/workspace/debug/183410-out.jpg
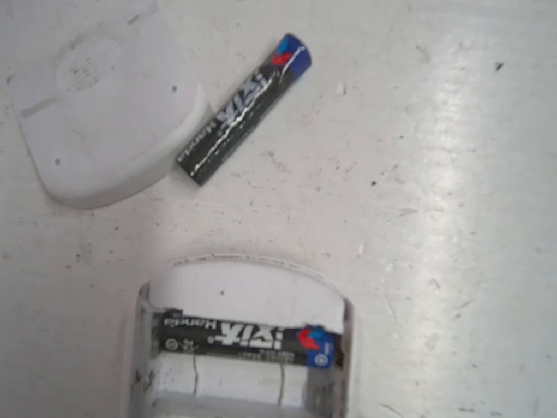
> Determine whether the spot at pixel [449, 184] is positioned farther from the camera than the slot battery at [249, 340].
yes
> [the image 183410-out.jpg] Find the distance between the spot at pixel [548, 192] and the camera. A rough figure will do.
About 11cm.
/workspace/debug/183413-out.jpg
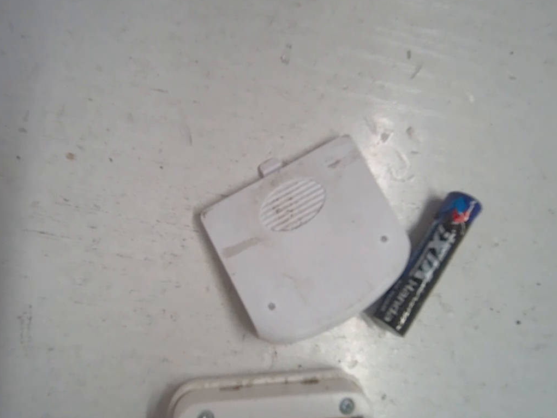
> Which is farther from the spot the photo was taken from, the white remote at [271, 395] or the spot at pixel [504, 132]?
the spot at pixel [504, 132]
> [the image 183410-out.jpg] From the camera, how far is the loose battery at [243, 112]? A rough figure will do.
It's 10cm away.
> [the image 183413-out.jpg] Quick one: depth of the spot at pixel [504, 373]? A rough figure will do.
Approximately 12cm.
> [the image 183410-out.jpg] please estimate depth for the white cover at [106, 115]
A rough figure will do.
Roughly 10cm from the viewpoint.
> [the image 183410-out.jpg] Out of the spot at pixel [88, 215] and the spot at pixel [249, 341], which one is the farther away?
The farther one is the spot at pixel [88, 215].
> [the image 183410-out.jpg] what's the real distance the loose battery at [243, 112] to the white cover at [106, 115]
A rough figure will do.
~4cm
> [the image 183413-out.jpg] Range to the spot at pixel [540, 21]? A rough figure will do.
13cm.
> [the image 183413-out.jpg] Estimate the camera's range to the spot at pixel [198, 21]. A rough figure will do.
Approximately 10cm.
